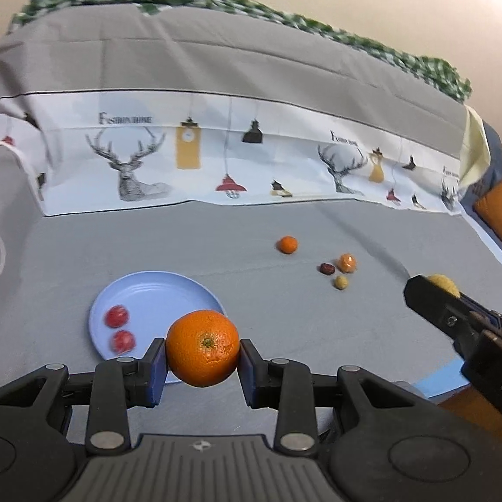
How wide do my fingers need to spread to hold the orange at x=203, y=343 in cm? A rough figure will do. Don't use digits.
Answer:
three centimetres
Which is the more distant of the grey cloth at x=94, y=47 and the orange at x=203, y=343?
Answer:
the grey cloth
